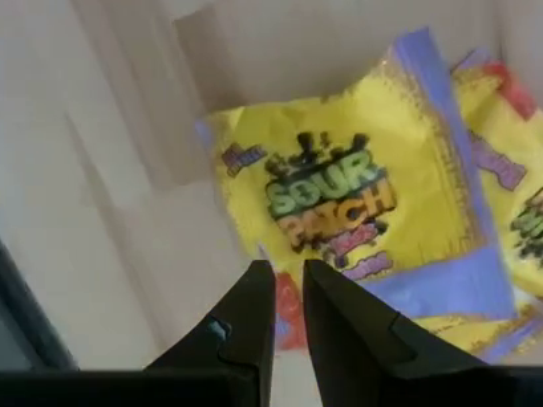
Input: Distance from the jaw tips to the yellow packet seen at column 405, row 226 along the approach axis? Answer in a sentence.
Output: Depth-wise, along the approach, the yellow packet seen at column 405, row 226 lies in front of the fingers by 0.016 m.
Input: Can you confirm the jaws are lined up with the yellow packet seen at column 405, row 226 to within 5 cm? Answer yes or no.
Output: Yes
